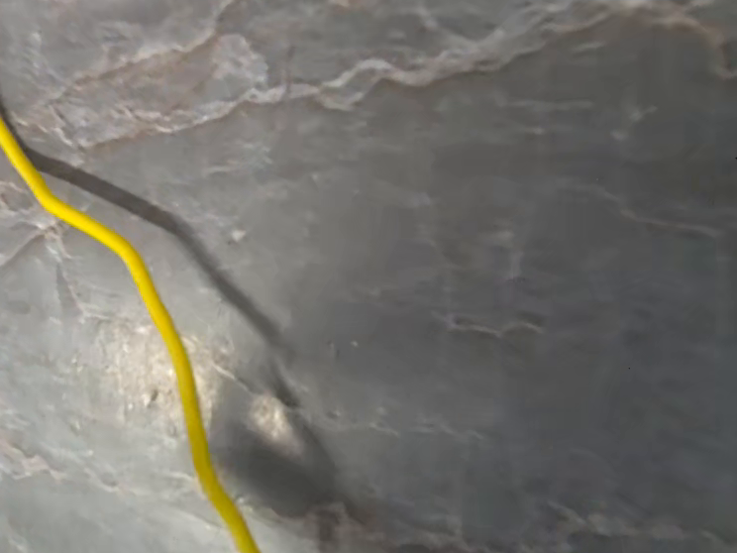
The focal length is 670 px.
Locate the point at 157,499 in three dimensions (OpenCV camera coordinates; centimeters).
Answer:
(-4.1, 4.0, 12.4)

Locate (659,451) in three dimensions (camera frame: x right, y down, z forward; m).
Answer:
(0.039, 0.023, 0.108)

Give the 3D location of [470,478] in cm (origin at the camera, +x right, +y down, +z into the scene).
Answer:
(1.4, 2.9, 11.3)

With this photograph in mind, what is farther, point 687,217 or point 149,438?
point 149,438

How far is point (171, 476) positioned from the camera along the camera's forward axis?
12.3cm

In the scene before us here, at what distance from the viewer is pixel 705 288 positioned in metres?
0.10

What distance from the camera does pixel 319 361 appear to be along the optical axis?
113 millimetres

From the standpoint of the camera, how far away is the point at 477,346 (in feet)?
0.36

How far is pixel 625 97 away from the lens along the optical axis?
0.10m

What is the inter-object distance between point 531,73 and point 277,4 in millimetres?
39

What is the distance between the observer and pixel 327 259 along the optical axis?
11.0 centimetres

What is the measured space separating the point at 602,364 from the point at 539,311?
0.035 feet

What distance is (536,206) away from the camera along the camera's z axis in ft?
0.34

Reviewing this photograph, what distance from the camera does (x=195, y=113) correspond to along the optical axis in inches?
4.27

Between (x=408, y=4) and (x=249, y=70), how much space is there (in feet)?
0.09

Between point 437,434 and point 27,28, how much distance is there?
0.10 metres

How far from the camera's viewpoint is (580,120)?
10.0 centimetres
